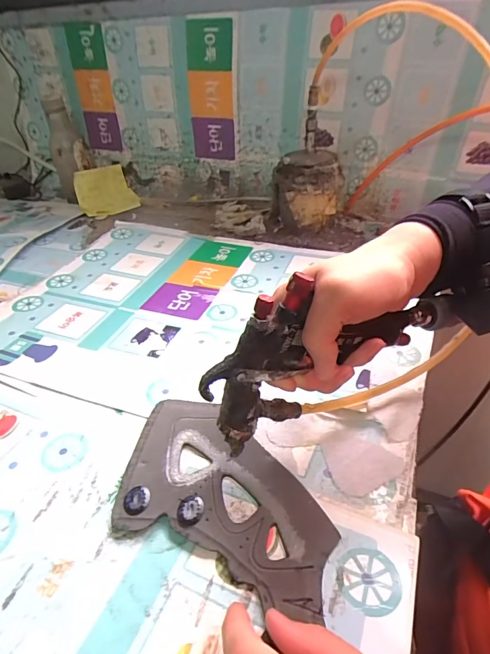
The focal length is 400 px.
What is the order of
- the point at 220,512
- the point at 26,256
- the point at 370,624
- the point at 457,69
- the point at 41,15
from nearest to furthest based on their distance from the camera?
1. the point at 370,624
2. the point at 220,512
3. the point at 457,69
4. the point at 26,256
5. the point at 41,15

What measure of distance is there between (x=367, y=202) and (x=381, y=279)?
54.0 centimetres

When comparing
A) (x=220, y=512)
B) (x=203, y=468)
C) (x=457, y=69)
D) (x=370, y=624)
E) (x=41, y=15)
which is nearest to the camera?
(x=370, y=624)

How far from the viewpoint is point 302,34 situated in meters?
0.626

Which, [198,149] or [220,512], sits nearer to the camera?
[220,512]

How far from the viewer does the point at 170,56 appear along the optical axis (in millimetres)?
704

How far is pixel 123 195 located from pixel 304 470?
0.714 metres

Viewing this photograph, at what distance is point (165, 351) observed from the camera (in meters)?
0.452

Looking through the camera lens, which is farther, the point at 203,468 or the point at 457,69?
the point at 457,69

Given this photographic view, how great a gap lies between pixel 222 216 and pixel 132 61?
1.049 feet

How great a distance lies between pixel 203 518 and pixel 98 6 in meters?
0.839

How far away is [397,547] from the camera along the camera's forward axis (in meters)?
0.274

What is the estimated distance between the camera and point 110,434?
1.173ft

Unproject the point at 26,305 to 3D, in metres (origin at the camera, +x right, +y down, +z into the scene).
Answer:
(-0.298, -0.028, 0.533)

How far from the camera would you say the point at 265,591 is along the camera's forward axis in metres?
0.248

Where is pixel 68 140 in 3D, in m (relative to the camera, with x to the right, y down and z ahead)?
(-0.358, -0.376, 0.805)

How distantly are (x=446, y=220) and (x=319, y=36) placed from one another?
0.492 metres

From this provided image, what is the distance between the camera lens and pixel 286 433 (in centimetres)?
35.2

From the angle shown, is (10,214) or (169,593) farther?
(10,214)

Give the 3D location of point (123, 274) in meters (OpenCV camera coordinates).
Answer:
(-0.187, -0.080, 0.603)

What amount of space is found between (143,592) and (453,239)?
1.056ft

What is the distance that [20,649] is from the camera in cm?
22.8

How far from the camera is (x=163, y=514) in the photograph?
28.9cm
